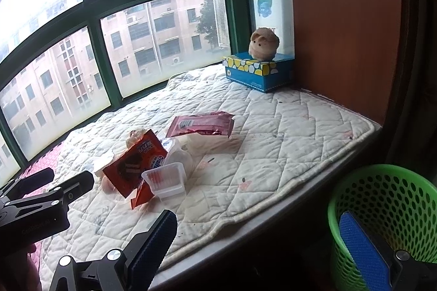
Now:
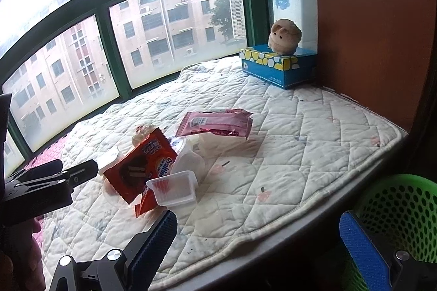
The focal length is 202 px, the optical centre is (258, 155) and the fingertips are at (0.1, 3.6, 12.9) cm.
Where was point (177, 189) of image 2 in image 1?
[169, 180]
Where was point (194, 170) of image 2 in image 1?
[183, 163]
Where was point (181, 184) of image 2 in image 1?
[172, 174]
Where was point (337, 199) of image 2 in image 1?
[311, 186]
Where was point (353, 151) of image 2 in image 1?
[326, 143]
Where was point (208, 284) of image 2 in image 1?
[197, 264]
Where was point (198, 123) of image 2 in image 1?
[186, 125]
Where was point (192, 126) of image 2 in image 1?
[180, 128]
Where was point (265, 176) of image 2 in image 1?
[246, 168]
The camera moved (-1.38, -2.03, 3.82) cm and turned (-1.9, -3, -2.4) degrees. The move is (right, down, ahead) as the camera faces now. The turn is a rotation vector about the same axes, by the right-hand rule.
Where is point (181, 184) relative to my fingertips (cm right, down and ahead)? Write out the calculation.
In image 1: (172, 174)
Lens distortion: small
Without the rotation = (172, 174) rotated by (1.9, 3, 2.4) degrees = (184, 164)
Parallax in y = 164 - 184 = -20 px
Pixels from centre = 164 - 155 = 9 px
Depth = (focal length * move down - pixels from centre * move ahead) / parallax = (202 * (-2.03) - 9 * 3.82) / (-20) = (-410.06 - 34.38) / (-20) = -444.44 / (-20) = 22.2 cm
Right of the camera ~ -9.0 cm
Down from the camera ~ 3.4 cm
Offset = (right, down, depth) - fingertips = (-9.0, 3.4, 22.2) - (0.1, 3.6, 12.9) = (-9.1, -0.2, 9.3) cm
Between the fingers? no
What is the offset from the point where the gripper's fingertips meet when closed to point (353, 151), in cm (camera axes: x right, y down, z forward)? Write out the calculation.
In image 1: (326, 143)
Lens distortion: too large to triangulate
Depth by eye ~ 31.5 cm
Right of the camera ~ 16.1 cm
Down from the camera ~ -0.7 cm
Offset = (right, down, depth) - fingertips = (16.1, -0.7, 31.5) - (0.1, 3.6, 12.9) = (16.0, -4.3, 18.6) cm
Between the fingers? no
